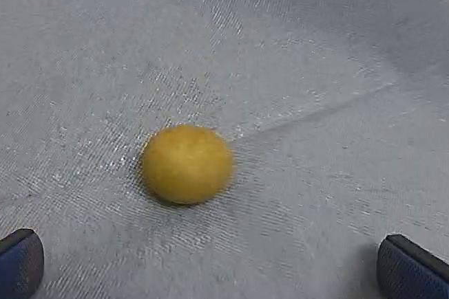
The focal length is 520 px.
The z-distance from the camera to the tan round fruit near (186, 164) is 0.153 m.
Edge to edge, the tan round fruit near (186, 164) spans 0.028 m.
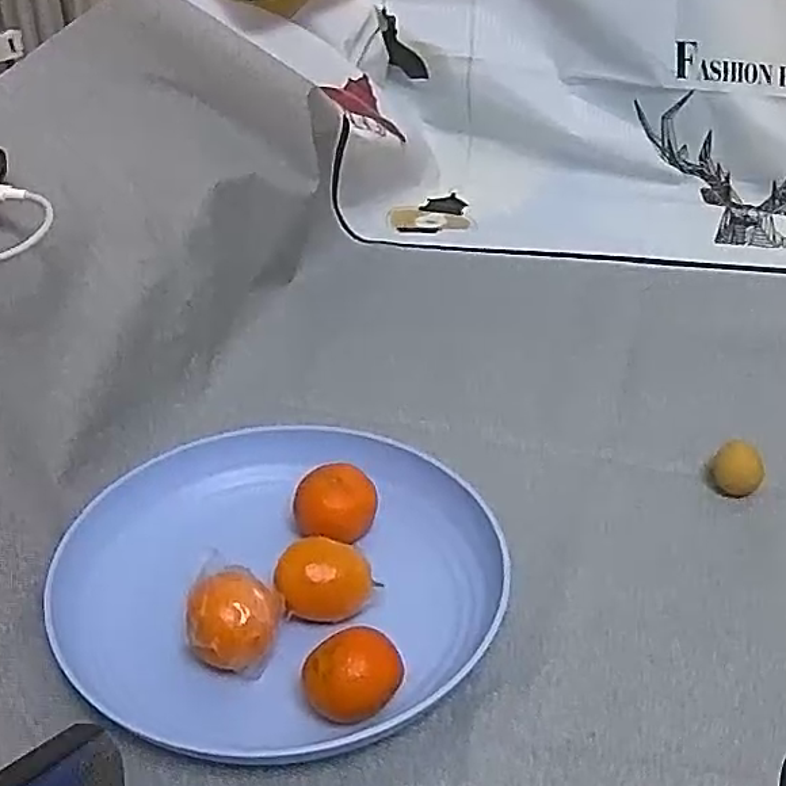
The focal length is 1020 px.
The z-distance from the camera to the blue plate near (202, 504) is 0.478 m.
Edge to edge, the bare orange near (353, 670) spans 0.039 m.
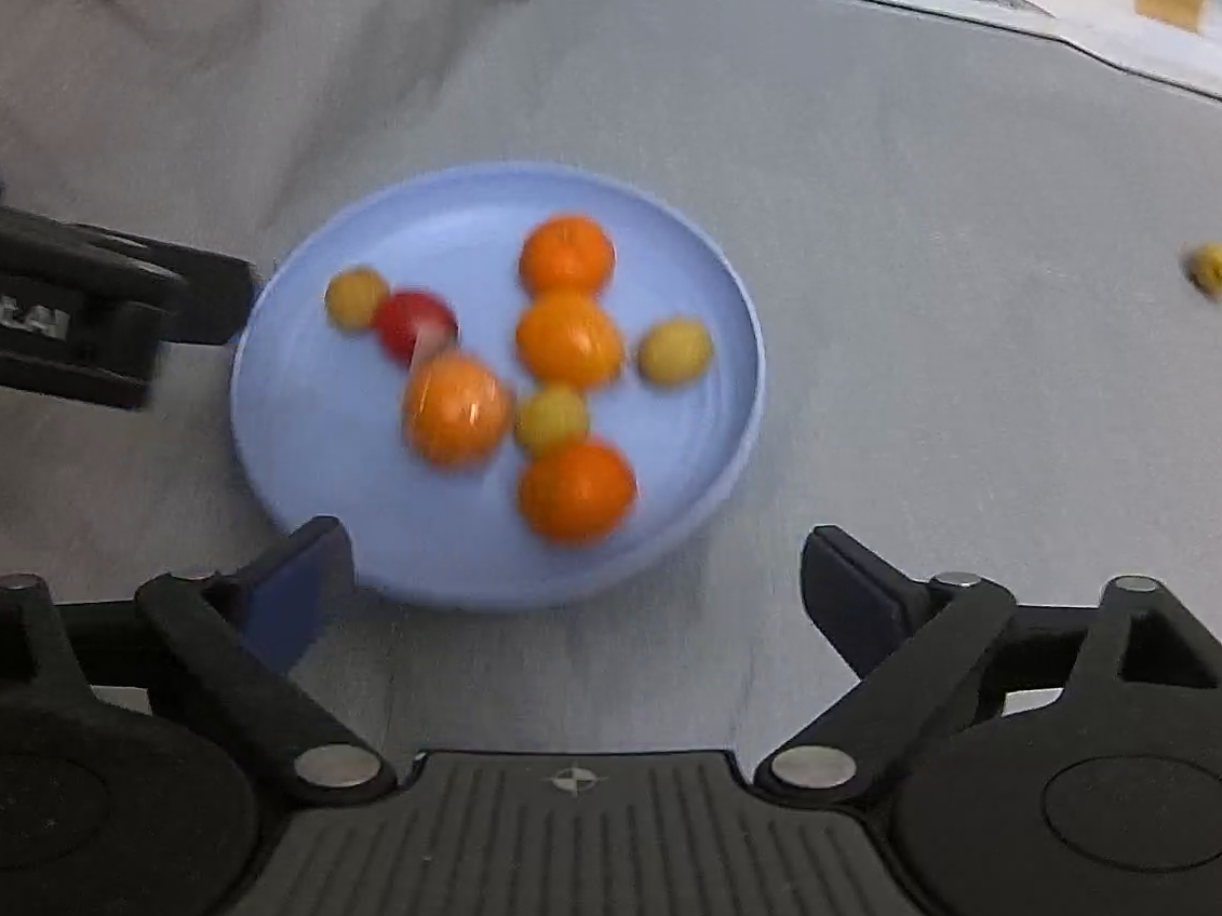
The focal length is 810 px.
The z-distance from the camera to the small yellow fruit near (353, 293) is 0.319 m.
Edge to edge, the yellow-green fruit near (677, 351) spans 0.028 m.
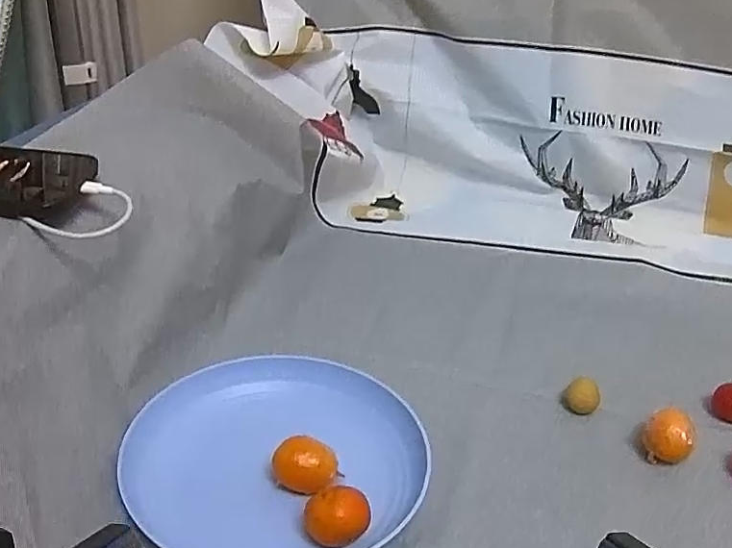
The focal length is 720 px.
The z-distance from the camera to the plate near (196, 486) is 0.451 m.
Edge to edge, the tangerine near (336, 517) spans 0.038 m.
